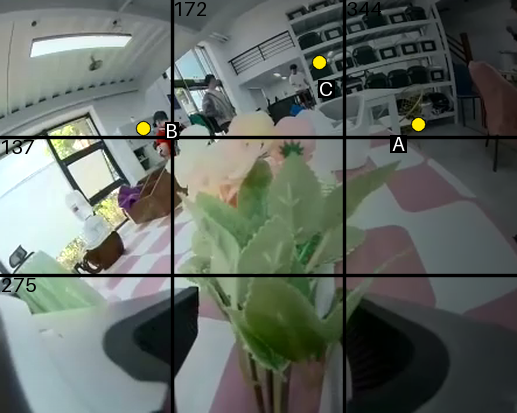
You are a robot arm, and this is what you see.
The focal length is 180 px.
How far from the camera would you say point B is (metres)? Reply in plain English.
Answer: 2.77 m, roughly.
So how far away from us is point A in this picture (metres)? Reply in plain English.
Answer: Somewhere near 1.72 m.
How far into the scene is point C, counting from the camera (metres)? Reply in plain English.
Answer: 1.80 m from the camera.
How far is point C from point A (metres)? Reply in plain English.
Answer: roughly 1.57 m
